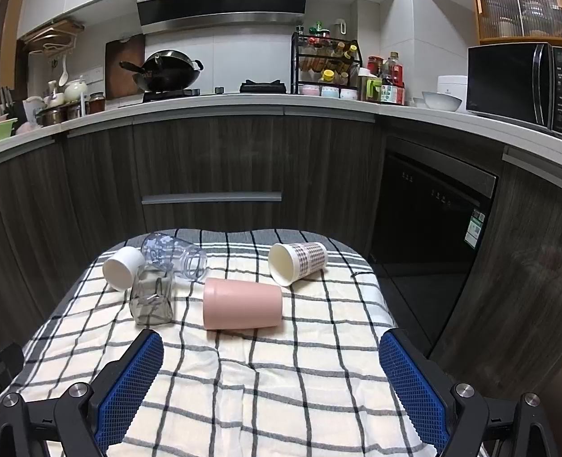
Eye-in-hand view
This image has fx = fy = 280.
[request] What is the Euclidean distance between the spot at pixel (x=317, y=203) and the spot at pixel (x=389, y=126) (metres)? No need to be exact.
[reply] Straight line: 0.44 m.
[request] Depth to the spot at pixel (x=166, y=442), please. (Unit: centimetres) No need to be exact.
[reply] The depth is 21 cm.
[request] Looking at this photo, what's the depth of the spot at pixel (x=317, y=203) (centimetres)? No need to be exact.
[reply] Roughly 116 cm from the viewpoint.
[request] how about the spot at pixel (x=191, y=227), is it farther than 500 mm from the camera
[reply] yes
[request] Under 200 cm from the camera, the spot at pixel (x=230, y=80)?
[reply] yes
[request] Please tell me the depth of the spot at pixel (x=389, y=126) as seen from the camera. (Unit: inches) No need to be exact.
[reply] 39 in from the camera.
